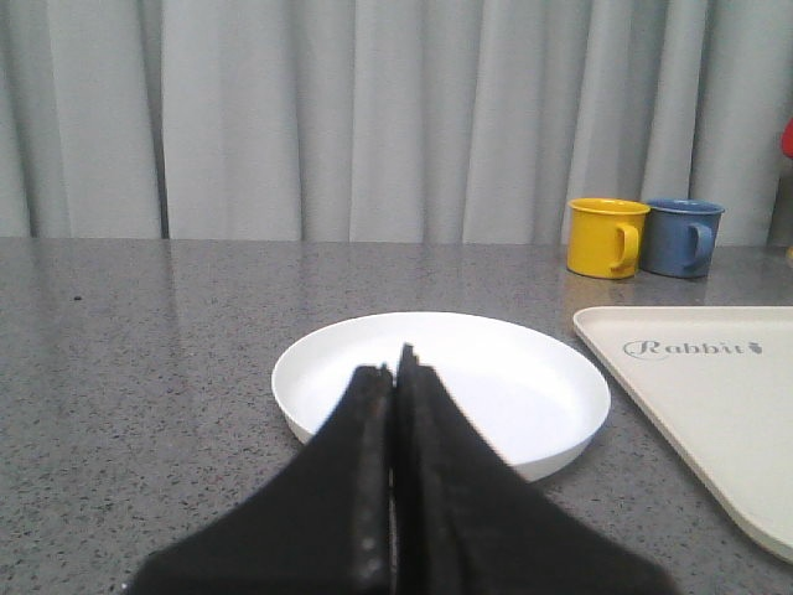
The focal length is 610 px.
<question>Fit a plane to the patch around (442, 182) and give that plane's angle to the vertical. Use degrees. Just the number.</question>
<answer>1</answer>
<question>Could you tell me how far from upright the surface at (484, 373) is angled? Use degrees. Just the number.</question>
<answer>82</answer>
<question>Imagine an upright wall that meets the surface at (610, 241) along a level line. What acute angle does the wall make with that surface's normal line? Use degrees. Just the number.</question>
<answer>86</answer>
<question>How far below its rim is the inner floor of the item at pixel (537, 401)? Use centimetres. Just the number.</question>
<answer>2</answer>
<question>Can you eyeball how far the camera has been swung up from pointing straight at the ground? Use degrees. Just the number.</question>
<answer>71</answer>
